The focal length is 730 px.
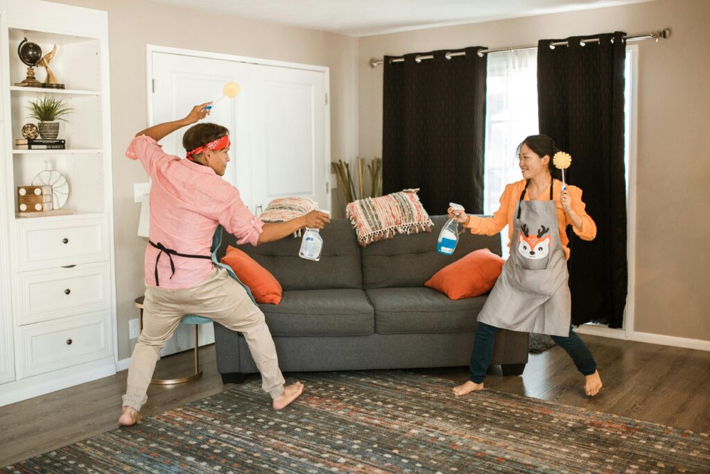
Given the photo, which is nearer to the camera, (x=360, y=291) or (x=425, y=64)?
(x=360, y=291)

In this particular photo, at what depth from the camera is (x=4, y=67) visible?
12.1 ft

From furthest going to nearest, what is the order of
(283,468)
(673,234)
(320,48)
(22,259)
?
(320,48) > (673,234) > (22,259) > (283,468)

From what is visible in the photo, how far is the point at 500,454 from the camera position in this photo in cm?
305

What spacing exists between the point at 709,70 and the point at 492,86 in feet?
4.78

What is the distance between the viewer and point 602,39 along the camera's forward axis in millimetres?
4680

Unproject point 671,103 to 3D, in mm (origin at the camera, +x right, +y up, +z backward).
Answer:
(2007, 848, -4625)

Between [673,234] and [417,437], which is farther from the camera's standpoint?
[673,234]

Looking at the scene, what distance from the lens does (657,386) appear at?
3979mm

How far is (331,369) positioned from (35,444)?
1.55 m

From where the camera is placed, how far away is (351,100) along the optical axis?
6.00 m

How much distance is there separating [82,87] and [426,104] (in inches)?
97.9

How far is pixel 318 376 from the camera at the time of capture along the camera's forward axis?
13.5ft

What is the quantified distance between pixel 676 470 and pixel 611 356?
1711 millimetres

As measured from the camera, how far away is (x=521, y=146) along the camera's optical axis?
11.8ft

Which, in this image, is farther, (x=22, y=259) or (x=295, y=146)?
(x=295, y=146)

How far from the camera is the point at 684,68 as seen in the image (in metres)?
4.55

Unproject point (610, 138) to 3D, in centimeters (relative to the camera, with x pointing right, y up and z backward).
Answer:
(166, 64, -473)

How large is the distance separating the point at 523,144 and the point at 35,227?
2.58 m

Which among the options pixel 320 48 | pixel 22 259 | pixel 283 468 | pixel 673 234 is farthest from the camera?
pixel 320 48

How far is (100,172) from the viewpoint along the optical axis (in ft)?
13.9

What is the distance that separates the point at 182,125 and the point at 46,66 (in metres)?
1.21

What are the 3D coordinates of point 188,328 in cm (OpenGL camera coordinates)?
(-108, -60, -477)
